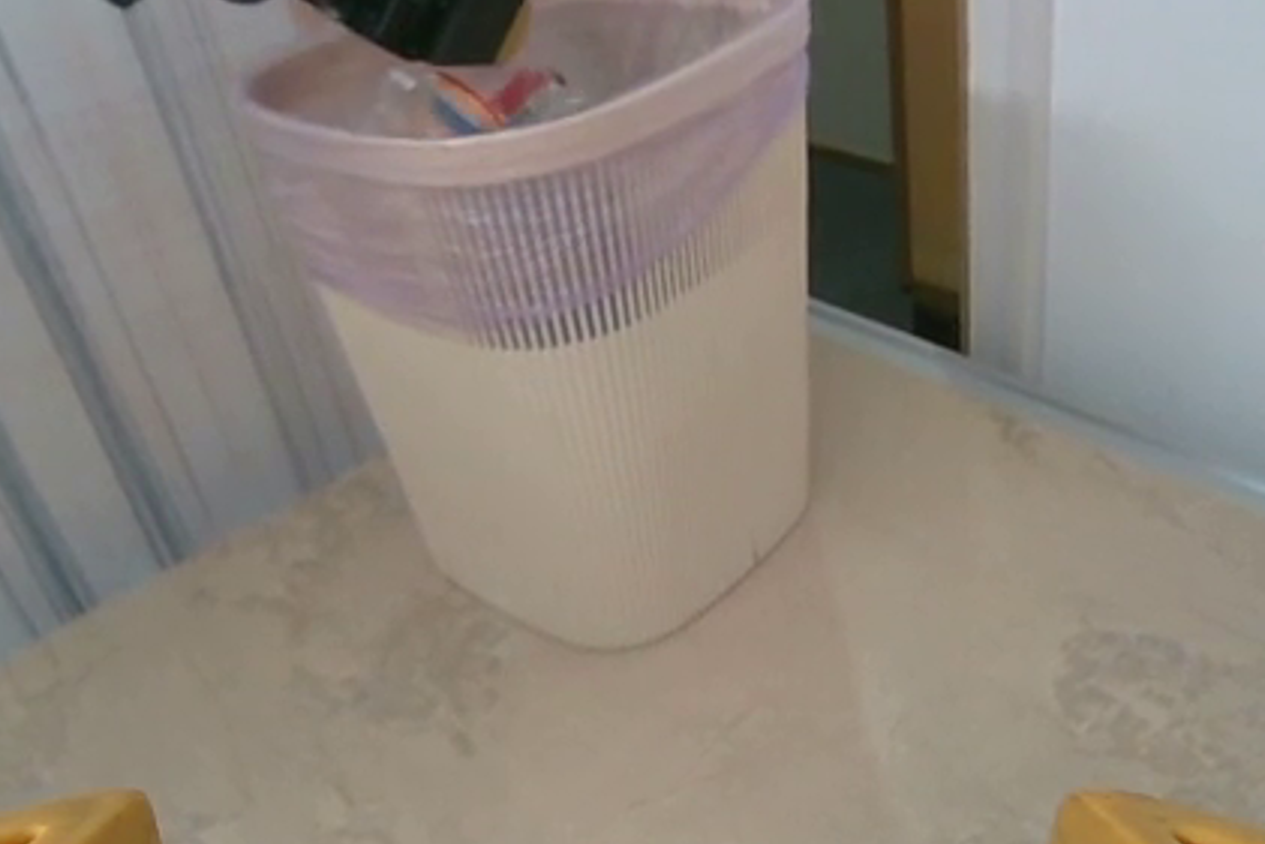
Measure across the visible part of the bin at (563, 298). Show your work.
True size ≈ 24.1 cm
Opposite edges: (326, 303), (803, 303)
Size in the image = 803 − 326 = 477 px
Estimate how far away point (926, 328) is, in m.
0.944
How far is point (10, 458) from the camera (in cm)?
76.3
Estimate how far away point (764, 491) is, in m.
0.641
